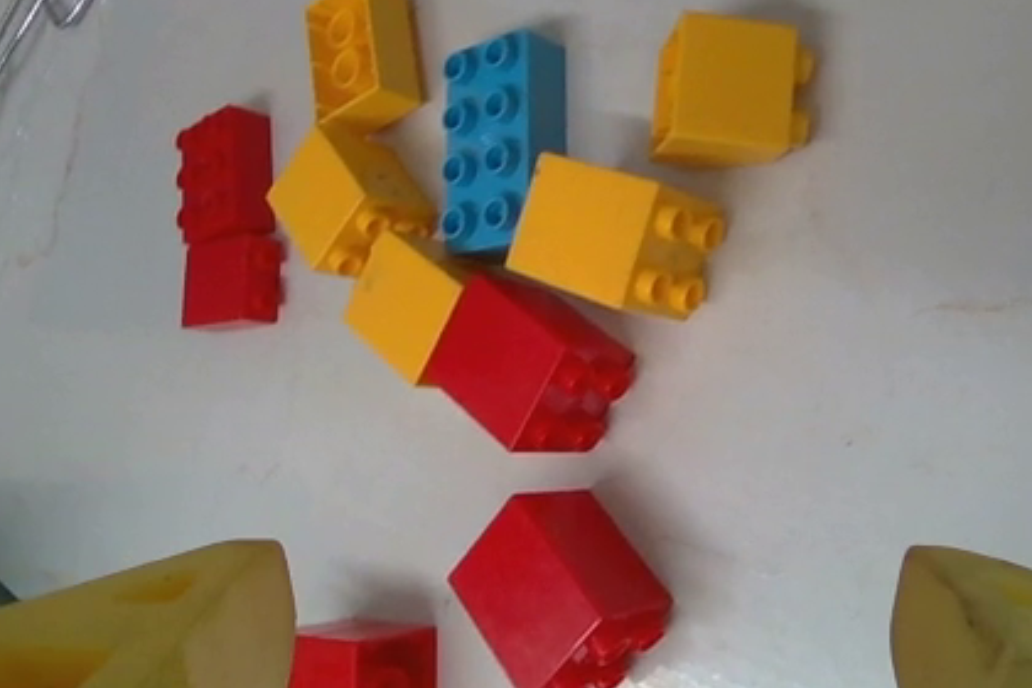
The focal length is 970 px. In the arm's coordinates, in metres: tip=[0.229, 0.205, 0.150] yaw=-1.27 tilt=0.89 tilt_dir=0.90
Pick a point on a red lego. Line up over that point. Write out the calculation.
Red lego: at (566, 603)
Going straight down, the gripper lands at: (968, 529)
Offset right in the image: about -0.083 m
Offset up in the image: about -0.018 m
Image right, in the arm's axes = (cos(yaw), sin(yaw)) = (cos(-1.27), sin(-1.27)) = (0.296, -0.955)
Image up, in the arm's axes = (-sin(yaw), cos(yaw)) = (0.955, 0.296)
Move = offset right * image right + offset up * image up = -0.083 * (0.296, -0.955) + (-0.018) * (0.955, 0.296) = (-0.042, 0.074) m
Goal = tip + move = (0.229, 0.205) + (-0.042, 0.074) = (0.187, 0.279) m
Length of the move = sqrt((-0.042)^2 + 0.074^2) = 0.085 m
Lined up already (within 0.02 m)? 0.085 >= 0.02, so no
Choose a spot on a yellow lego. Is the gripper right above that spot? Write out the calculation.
Yellow lego: at (603, 234)
Going straight down, the gripper lands at: (968, 529)
Offset right in the image: about -0.071 m
Offset up in the image: about 0.067 m
Image right, in the arm's axes = (cos(yaw), sin(yaw)) = (cos(-1.27), sin(-1.27)) = (0.296, -0.955)
Image up, in the arm's axes = (-sin(yaw), cos(yaw)) = (0.955, 0.296)
Move = offset right * image right + offset up * image up = -0.071 * (0.296, -0.955) + 0.067 * (0.955, 0.296) = (0.043, 0.088) m
Goal = tip + move = (0.229, 0.205) + (0.043, 0.088) = (0.272, 0.293) m
Length of the move = sqrt(0.043^2 + 0.088^2) = 0.098 m
Lined up (within 0.02 m)? 0.098 >= 0.02, so no
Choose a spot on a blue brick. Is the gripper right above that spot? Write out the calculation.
Blue brick: at (504, 116)
Going straight down, the gripper lands at: (968, 529)
Offset right in the image: about -0.111 m
Offset up in the image: about 0.109 m
Image right, in the arm's axes = (cos(yaw), sin(yaw)) = (cos(-1.27), sin(-1.27)) = (0.296, -0.955)
Image up, in the arm's axes = (-sin(yaw), cos(yaw)) = (0.955, 0.296)
Move = offset right * image right + offset up * image up = -0.111 * (0.296, -0.955) + 0.109 * (0.955, 0.296) = (0.071, 0.138) m
Goal = tip + move = (0.229, 0.205) + (0.071, 0.138) = (0.300, 0.343) m
Length of the move = sqrt(0.071^2 + 0.138^2) = 0.155 m
Lined up (within 0.02 m)? 0.155 >= 0.02, so no
